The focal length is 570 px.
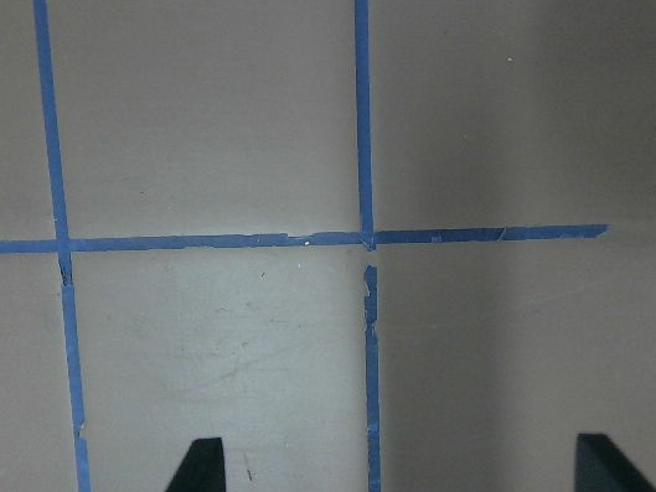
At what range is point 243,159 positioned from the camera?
44.0 centimetres

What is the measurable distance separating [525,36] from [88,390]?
43.6 cm

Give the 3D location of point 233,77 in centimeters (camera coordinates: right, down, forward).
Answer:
(-7.0, -12.6, 43.2)

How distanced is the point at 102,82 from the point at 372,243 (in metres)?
0.237

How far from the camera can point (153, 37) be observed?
0.431 metres

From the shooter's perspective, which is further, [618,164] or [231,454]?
[231,454]

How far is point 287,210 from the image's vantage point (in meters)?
0.444

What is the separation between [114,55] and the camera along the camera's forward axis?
43.4 cm

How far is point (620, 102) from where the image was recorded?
420 mm

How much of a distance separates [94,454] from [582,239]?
0.426 metres

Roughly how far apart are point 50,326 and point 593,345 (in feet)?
1.410

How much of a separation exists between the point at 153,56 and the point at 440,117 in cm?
21.9

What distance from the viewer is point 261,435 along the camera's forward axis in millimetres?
469

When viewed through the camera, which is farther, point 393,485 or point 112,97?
point 393,485

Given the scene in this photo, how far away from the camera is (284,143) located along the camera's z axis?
1.433ft

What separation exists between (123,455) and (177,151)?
251 millimetres

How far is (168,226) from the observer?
1.476ft

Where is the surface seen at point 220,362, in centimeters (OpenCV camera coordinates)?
(-8.6, 9.3, 46.2)

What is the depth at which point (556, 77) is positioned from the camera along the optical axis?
1.378 ft

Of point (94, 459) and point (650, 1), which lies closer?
point (650, 1)

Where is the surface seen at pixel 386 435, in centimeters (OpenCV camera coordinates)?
(4.7, 15.3, 46.4)
